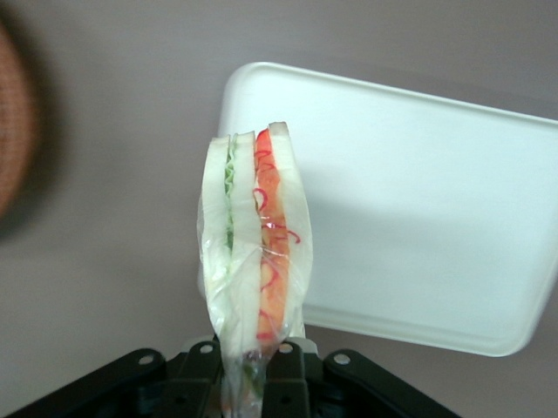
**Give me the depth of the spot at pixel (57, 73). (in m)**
0.338 m

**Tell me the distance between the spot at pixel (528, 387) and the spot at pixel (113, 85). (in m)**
0.585 m

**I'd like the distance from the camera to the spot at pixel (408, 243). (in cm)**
36.9 cm

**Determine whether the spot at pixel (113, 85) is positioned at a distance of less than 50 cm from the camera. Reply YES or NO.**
YES

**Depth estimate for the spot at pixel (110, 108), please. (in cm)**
34.5 cm

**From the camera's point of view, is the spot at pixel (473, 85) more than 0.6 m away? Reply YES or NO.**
NO

